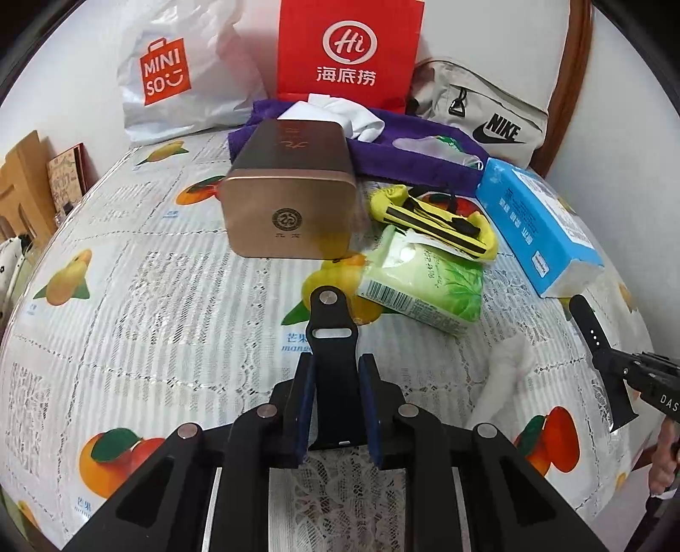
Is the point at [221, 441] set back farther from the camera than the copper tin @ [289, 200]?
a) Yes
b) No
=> b) No
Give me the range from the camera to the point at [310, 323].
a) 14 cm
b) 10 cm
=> a) 14 cm
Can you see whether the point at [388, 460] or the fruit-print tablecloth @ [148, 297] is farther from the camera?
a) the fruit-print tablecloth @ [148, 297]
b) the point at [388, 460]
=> a) the fruit-print tablecloth @ [148, 297]
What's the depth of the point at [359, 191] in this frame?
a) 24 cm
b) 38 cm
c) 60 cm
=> a) 24 cm
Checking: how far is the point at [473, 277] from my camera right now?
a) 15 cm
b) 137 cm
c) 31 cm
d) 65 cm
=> a) 15 cm
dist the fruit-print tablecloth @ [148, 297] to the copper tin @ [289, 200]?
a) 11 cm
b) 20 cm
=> a) 11 cm
